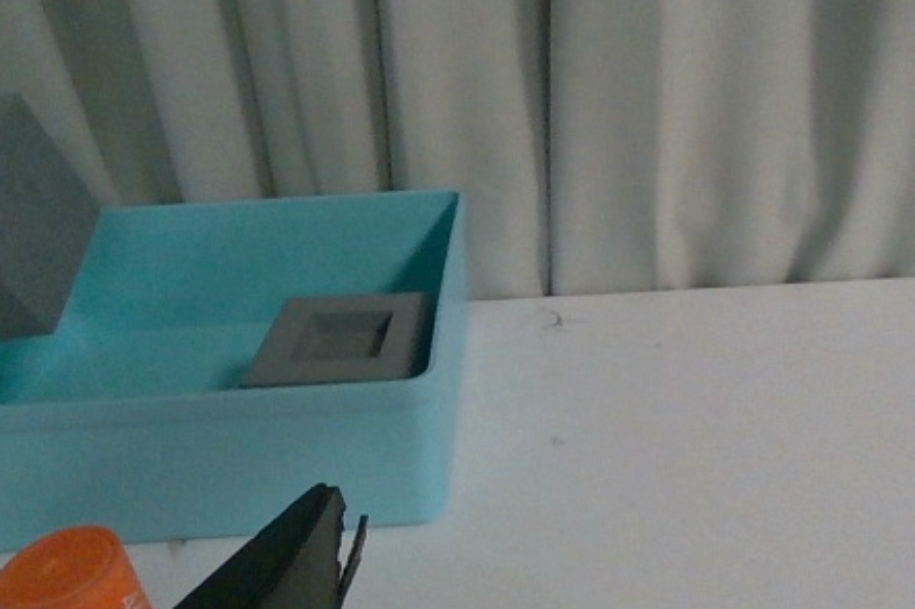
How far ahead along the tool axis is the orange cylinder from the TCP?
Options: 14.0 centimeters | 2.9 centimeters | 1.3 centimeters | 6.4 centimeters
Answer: 14.0 centimeters
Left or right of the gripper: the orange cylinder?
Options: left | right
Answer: left
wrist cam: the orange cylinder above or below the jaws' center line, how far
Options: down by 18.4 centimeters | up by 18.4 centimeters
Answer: down by 18.4 centimeters
